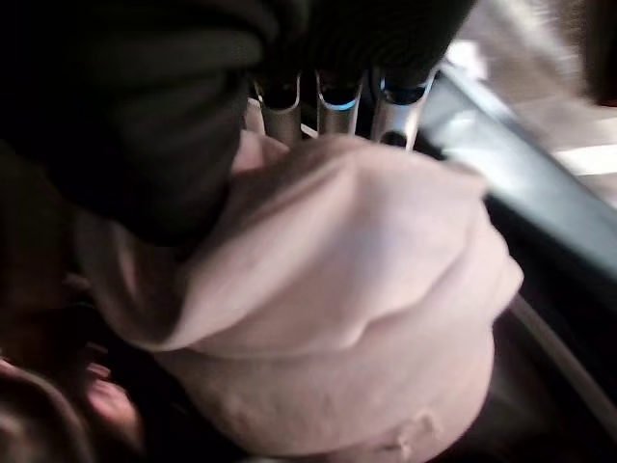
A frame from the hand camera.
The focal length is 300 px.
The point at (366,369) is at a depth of 79 mm.
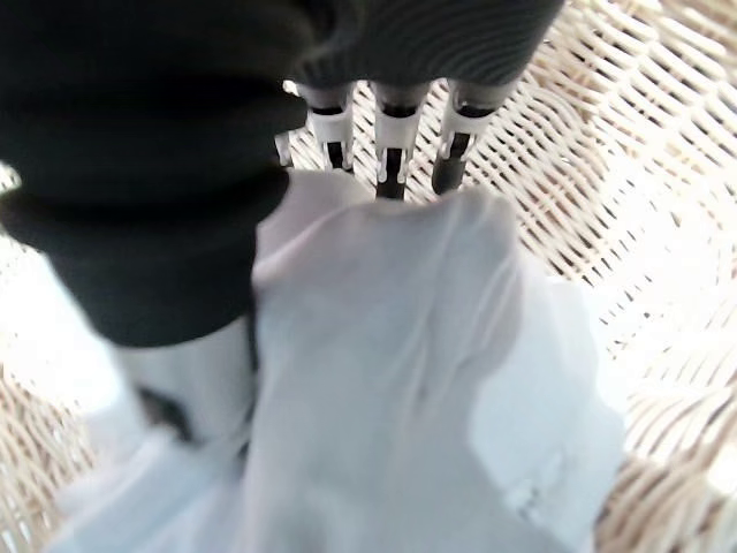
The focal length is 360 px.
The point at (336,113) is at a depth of 119 mm.
